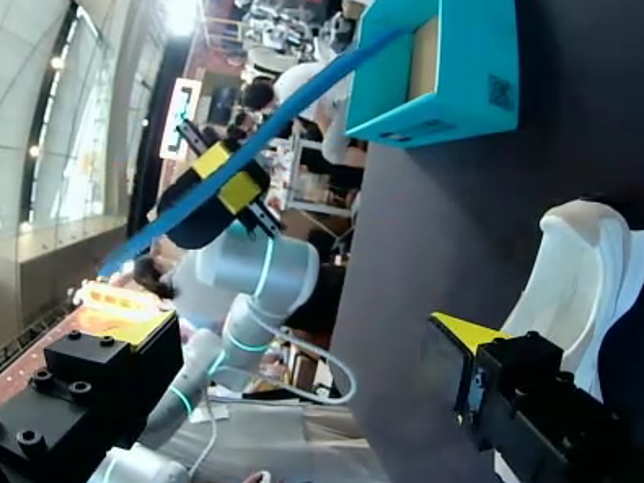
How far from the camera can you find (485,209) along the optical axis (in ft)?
1.500

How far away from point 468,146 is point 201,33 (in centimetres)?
696.1

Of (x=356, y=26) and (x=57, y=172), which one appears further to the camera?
(x=57, y=172)

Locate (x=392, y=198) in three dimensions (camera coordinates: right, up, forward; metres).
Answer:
(0.160, 0.096, 0.768)

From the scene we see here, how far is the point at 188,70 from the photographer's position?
19.917 feet

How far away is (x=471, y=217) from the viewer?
484mm

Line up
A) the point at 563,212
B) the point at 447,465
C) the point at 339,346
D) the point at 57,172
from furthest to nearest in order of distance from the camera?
the point at 57,172, the point at 339,346, the point at 447,465, the point at 563,212

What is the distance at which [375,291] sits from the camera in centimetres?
79.5

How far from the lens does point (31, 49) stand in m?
3.322

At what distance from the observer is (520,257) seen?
1.237ft

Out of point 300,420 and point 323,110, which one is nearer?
point 300,420

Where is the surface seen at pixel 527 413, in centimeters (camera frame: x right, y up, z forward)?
(4.3, -3.7, 5.6)

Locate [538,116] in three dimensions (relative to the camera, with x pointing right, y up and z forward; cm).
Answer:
(27.8, 14.6, 35.1)

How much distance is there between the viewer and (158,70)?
592.6cm

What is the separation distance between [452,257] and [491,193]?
0.125 meters

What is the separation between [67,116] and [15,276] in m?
3.031

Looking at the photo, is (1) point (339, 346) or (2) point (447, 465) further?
(1) point (339, 346)

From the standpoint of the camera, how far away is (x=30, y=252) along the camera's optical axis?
430.8 centimetres

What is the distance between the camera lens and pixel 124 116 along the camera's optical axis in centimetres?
567.4

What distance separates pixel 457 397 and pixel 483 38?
440mm

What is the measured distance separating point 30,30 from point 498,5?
246.17 inches

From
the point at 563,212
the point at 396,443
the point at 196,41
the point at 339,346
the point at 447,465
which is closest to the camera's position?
the point at 563,212

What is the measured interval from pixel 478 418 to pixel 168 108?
24.935 feet
